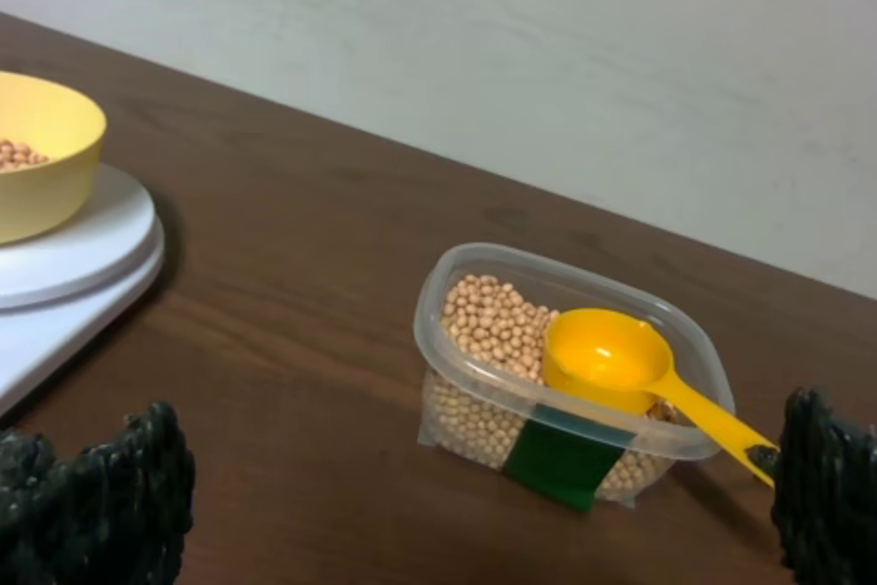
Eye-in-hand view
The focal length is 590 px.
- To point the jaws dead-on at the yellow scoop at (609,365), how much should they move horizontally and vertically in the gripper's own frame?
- 7.0 cm to the right, then 10.9 cm down
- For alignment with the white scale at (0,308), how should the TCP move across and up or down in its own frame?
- 21.5 cm to the left, then 6.2 cm down
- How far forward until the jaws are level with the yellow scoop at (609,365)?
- 18.4 cm
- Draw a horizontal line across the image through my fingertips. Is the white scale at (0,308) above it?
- yes
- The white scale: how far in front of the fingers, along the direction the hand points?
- 15.8 cm
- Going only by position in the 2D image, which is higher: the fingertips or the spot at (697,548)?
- the fingertips
